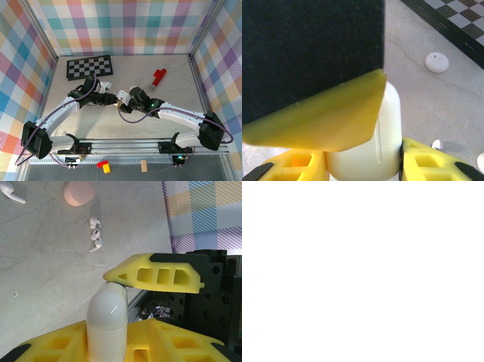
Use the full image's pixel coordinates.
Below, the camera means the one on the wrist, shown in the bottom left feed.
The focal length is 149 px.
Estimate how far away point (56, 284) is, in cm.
24.9
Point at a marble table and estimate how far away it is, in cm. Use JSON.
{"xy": [45, 257], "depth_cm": 23.5}
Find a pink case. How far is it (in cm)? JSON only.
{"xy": [78, 192], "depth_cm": 25.1}
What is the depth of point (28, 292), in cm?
21.6
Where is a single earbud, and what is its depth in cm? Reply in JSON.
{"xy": [10, 193], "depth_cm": 19.2}
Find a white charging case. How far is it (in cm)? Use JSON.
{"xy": [106, 313], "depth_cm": 7.1}
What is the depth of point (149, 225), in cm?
49.9
